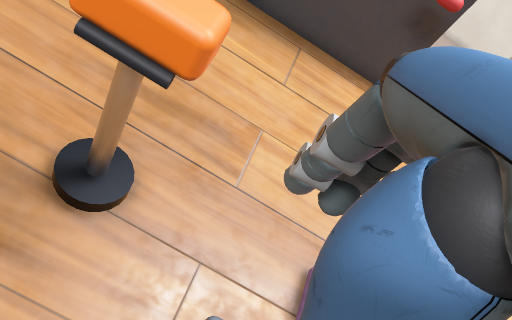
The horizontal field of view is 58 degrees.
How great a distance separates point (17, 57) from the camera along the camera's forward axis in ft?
2.156

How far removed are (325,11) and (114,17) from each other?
66.5 cm

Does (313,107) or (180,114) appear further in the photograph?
(313,107)

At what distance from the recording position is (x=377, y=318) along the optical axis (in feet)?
0.386

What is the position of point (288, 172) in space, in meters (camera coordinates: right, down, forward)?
(0.022, 0.009, 0.314)

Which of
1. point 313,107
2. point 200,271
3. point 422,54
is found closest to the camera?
point 422,54

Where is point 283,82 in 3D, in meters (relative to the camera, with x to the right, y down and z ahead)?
(0.054, -0.152, 0.898)

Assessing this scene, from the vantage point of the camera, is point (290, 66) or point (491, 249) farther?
point (290, 66)

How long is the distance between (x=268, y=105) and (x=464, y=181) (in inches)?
29.25

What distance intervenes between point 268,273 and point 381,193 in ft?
1.795

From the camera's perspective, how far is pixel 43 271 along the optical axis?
0.519 meters

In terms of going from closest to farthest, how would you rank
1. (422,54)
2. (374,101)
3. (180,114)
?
1. (422,54)
2. (374,101)
3. (180,114)

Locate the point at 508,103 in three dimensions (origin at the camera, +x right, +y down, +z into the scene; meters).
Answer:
(0.062, -0.014, 0.111)

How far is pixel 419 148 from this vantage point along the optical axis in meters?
0.149

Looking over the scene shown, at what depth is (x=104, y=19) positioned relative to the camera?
0.380 meters

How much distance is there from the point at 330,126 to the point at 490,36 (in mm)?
3400

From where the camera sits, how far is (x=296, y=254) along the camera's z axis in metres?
0.688

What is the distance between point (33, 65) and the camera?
2.171 feet

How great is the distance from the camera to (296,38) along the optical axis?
100.2 centimetres

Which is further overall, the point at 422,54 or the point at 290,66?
the point at 290,66

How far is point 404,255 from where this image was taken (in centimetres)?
11.2

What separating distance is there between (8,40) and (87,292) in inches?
15.42
